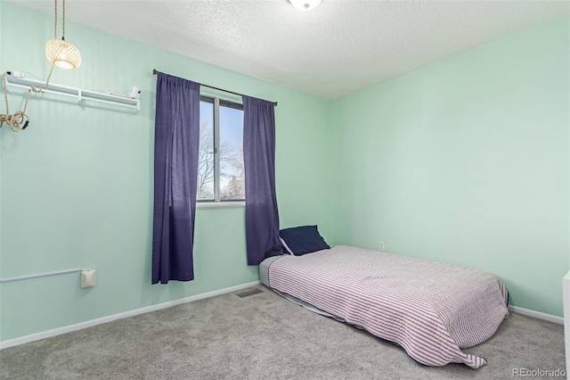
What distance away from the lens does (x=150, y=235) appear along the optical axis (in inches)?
101

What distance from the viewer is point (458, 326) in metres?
1.85

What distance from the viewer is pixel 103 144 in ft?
7.75

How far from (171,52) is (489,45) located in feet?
9.83

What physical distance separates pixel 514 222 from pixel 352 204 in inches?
70.7

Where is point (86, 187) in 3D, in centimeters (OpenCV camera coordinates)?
(-160, -2, 228)

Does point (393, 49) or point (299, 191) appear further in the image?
point (299, 191)

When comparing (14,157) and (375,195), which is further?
(375,195)

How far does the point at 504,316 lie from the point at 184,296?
277 centimetres

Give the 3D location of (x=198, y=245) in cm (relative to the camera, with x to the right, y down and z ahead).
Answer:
(-88, 56, 287)

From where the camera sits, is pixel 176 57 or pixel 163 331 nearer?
pixel 163 331

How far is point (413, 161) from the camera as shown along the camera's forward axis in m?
3.21

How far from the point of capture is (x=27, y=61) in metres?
2.08

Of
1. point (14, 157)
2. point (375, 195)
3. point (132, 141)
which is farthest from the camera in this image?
point (375, 195)

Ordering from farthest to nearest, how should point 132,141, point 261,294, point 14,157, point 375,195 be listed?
point 375,195, point 261,294, point 132,141, point 14,157

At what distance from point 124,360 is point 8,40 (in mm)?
2359

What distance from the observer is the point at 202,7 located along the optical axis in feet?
6.91

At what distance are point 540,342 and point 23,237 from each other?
12.1 feet

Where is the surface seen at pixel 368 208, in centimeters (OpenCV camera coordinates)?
(109, 24, 370)

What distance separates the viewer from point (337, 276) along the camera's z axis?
249cm

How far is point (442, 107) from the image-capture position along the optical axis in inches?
116

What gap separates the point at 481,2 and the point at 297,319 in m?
2.82

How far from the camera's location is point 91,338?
206 cm
